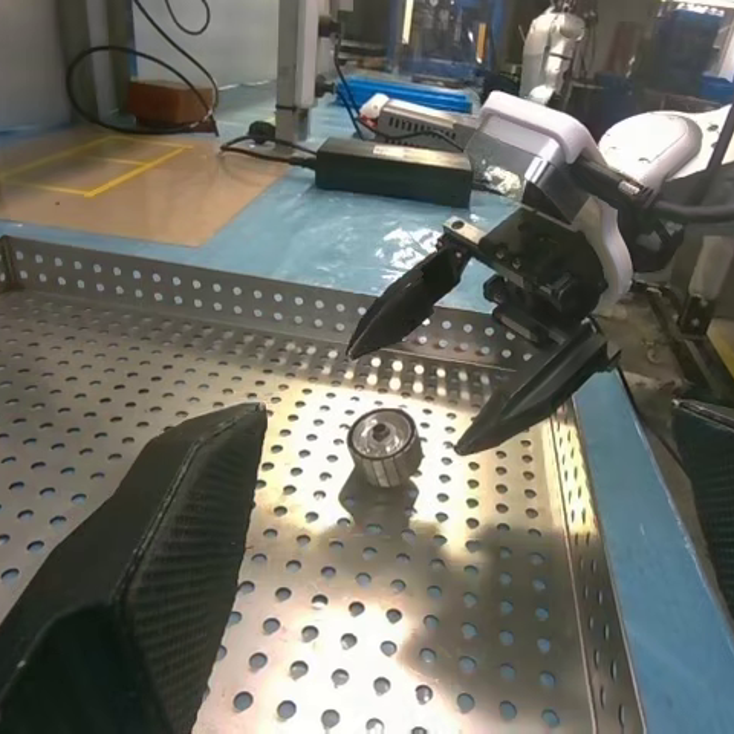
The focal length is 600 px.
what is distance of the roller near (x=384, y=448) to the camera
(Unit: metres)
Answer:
The depth of the roller near (x=384, y=448) is 0.288 metres.
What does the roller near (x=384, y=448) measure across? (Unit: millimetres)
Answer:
The breadth of the roller near (x=384, y=448) is about 34 millimetres.
